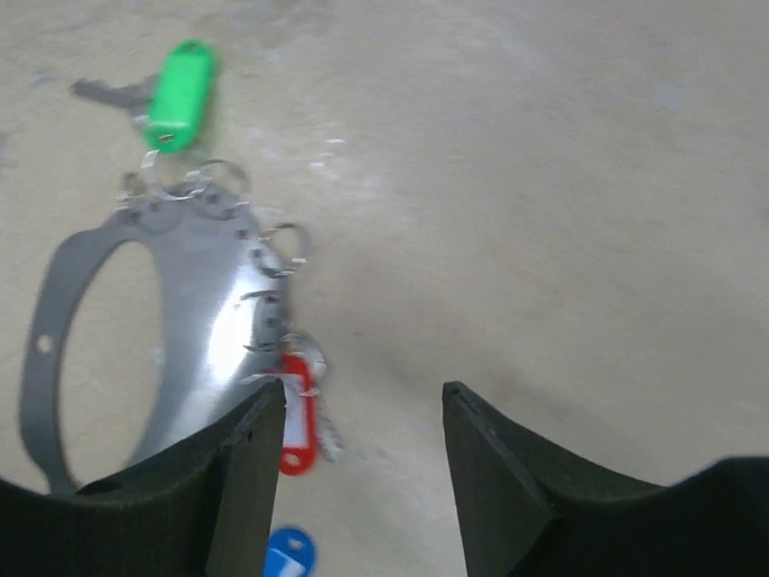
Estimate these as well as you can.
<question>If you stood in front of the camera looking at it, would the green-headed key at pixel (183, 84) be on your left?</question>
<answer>no</answer>
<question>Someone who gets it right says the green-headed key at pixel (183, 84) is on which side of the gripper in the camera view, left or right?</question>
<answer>left</answer>
